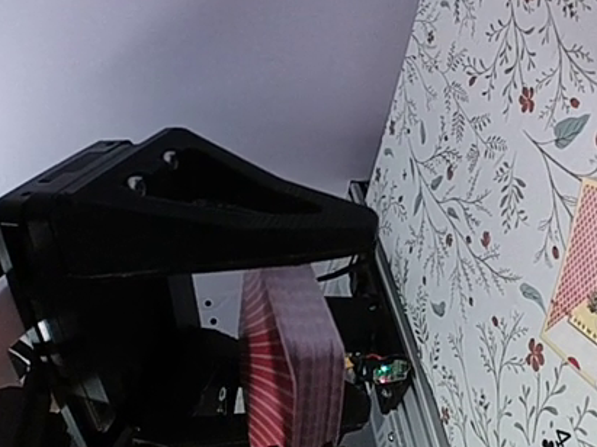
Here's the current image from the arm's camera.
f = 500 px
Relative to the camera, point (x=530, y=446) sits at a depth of 26.2 centimeters.
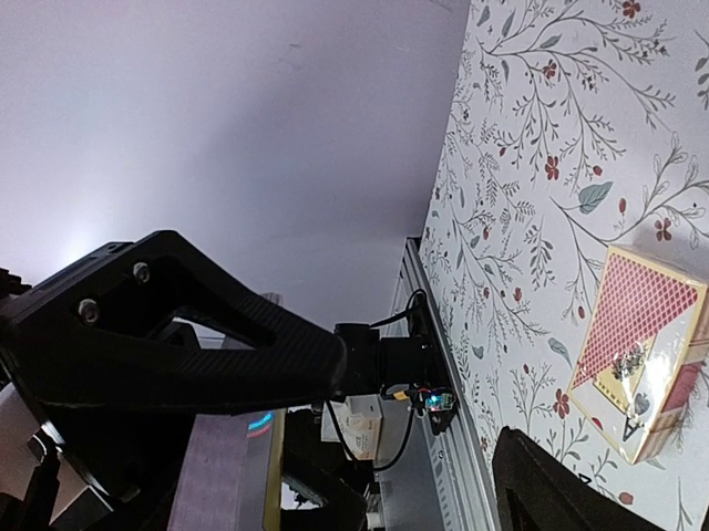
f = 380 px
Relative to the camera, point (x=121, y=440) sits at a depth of 9.6 centimeters.
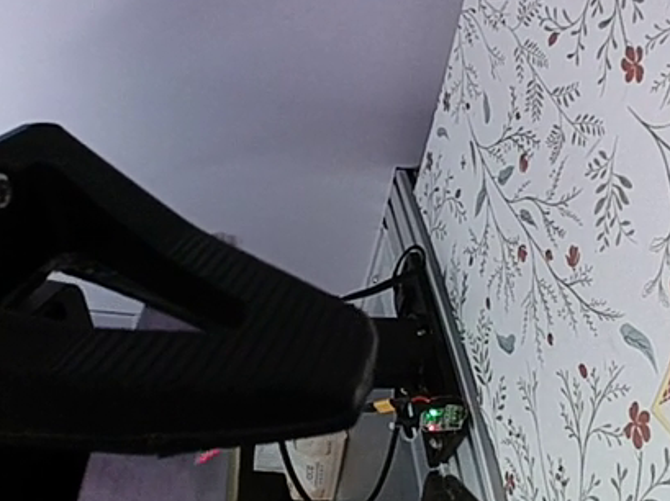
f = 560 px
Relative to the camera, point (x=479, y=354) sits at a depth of 38.9 centimeters.
